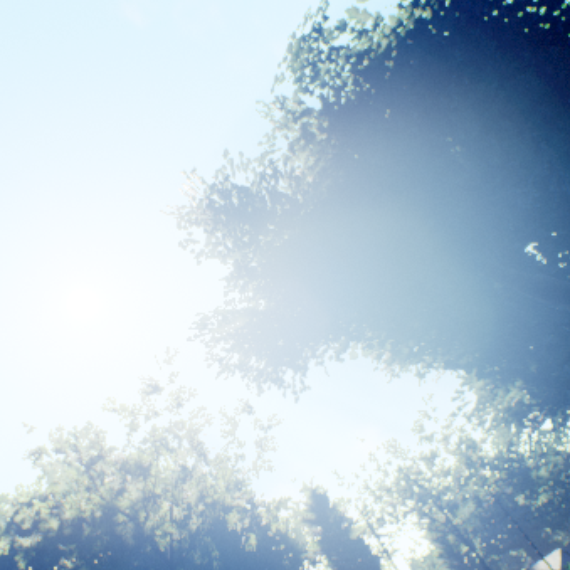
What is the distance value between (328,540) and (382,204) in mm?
33876

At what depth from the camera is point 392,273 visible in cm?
2394

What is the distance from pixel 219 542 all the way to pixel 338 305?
45.4 meters

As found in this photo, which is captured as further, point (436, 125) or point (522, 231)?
point (522, 231)

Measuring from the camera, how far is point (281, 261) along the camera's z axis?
75.4 ft

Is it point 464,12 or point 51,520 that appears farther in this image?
point 51,520

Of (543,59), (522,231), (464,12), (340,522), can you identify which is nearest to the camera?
(543,59)

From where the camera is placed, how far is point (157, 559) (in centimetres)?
3482

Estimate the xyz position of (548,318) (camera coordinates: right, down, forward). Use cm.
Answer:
(1340, 190, 2911)

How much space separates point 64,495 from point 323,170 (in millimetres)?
42929

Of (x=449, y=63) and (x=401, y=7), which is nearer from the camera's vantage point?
(x=449, y=63)

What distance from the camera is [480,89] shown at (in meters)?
19.9

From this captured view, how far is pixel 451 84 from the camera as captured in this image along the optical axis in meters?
20.7

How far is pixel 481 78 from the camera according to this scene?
1974cm

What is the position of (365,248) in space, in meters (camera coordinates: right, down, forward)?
(3.36, -1.49, 24.05)

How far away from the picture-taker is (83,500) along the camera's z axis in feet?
96.5

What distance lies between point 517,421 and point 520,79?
18.6m

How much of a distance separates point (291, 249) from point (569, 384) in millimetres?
19150

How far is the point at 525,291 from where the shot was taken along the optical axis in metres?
23.6

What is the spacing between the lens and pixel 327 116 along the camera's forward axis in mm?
25855

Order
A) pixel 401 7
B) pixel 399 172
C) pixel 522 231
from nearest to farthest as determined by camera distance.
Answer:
1. pixel 399 172
2. pixel 401 7
3. pixel 522 231

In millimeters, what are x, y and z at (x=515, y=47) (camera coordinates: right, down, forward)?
(7587, -7850, 19575)

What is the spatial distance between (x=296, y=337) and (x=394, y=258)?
5.72m
